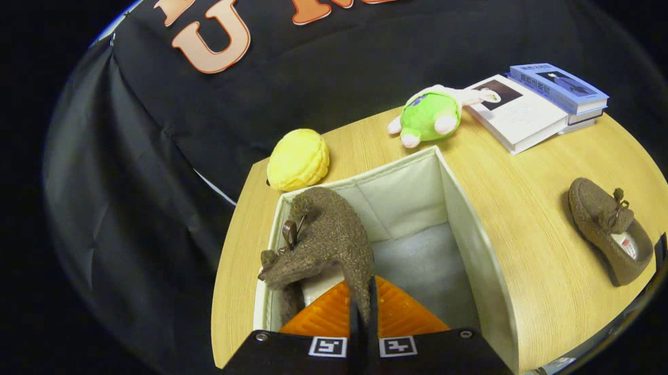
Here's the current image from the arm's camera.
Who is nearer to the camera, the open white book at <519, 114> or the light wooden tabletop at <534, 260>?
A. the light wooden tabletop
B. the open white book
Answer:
A
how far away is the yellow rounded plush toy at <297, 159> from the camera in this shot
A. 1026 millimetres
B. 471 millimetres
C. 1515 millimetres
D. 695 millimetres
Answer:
B
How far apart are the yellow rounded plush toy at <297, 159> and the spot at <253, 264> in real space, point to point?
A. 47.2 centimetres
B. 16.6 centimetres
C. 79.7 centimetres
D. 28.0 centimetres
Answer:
D
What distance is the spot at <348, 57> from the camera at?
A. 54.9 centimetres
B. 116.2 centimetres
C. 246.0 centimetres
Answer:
A
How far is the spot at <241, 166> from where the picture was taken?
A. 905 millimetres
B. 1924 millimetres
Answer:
A
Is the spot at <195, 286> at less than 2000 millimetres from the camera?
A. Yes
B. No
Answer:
A
